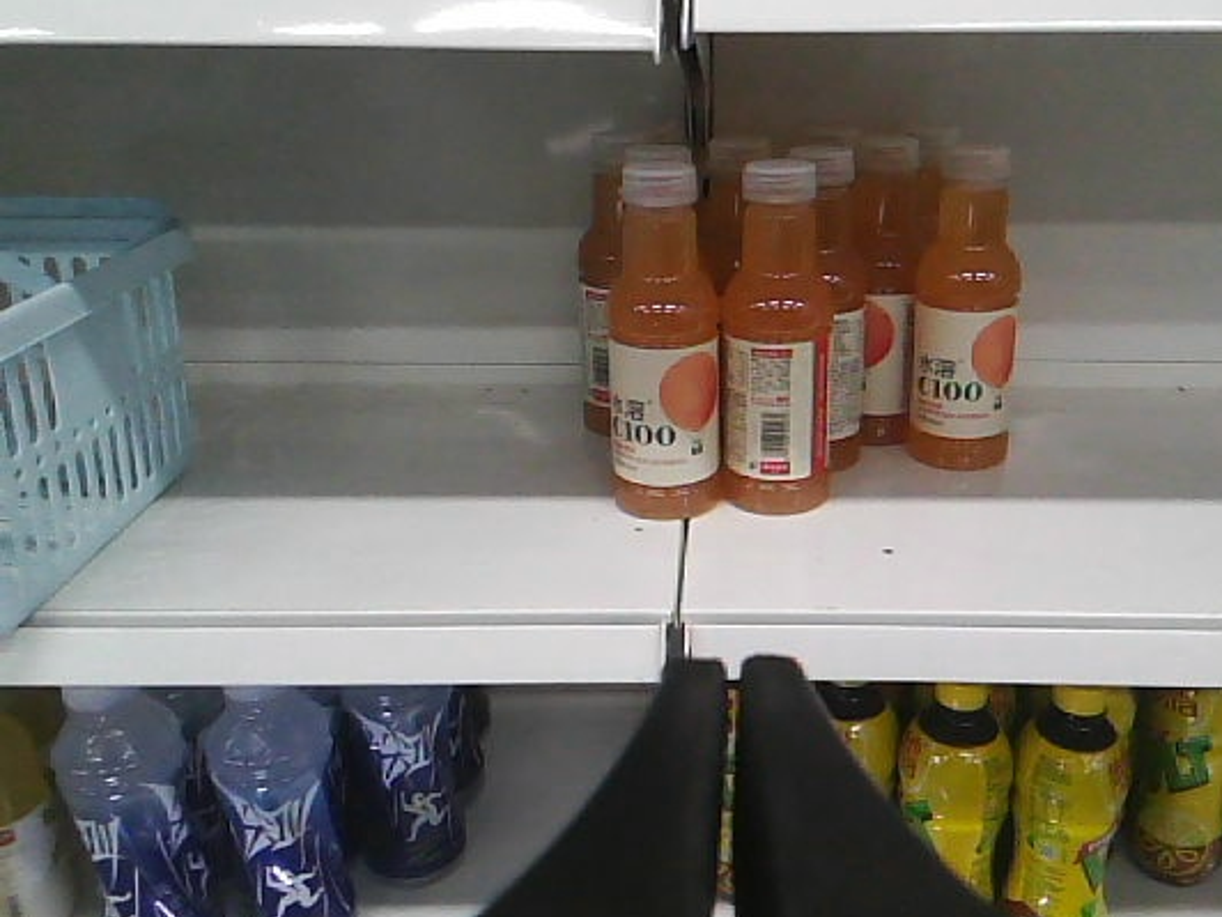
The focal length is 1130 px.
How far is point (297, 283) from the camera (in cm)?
84.9
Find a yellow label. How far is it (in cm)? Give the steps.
Location: (1069, 803)
Edge pixels: (1015, 823), (1111, 834)
Size in pixels = √((1111 - 1015)² + (834 - 823)²) = 97 px
Physical size ≈ 5.5 cm
Distance from the camera = focal length × physical size / size in pixels = 1130 × 5.5 / 97 = 64.1 cm
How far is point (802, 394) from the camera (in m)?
0.635
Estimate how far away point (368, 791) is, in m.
0.761
